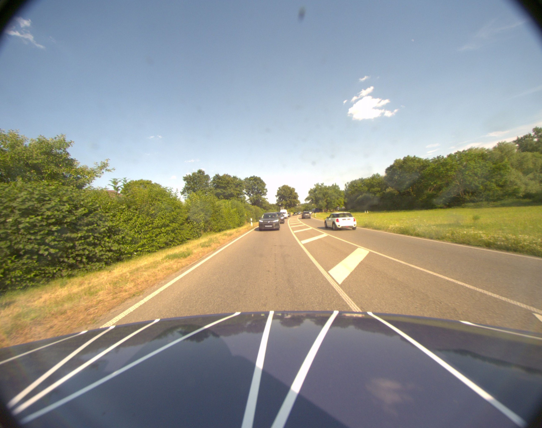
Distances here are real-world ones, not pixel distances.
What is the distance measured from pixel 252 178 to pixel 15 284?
7383 centimetres

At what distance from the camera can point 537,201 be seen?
32.1 metres

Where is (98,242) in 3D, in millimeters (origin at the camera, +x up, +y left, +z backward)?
(-815, 5469, -5997)

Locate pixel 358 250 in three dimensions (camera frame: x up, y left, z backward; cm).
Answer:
(-141, -359, -793)

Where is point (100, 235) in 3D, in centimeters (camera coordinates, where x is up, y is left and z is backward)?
(-60, 537, -594)

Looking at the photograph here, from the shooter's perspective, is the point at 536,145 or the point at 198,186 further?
the point at 536,145

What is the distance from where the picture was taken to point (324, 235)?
13.2m

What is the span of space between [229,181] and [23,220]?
65295 mm

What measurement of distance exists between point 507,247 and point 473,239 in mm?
1647

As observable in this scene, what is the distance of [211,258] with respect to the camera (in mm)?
7370

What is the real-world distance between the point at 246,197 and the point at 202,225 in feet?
193

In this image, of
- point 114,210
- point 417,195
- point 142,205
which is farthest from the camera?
point 417,195

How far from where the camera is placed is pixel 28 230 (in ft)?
15.3

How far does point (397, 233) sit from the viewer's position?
41.0 feet

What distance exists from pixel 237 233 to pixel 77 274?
10447 millimetres

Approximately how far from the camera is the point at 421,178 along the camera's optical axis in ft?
181

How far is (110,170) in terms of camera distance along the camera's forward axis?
8.90m

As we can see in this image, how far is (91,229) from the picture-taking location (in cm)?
629

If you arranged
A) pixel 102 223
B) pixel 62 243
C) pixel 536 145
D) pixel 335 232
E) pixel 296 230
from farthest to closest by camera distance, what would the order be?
1. pixel 536 145
2. pixel 296 230
3. pixel 335 232
4. pixel 102 223
5. pixel 62 243

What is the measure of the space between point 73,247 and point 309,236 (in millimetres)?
10993

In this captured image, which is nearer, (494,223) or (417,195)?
(494,223)

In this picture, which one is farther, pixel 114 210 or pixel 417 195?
pixel 417 195

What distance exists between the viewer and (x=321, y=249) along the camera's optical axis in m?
8.53
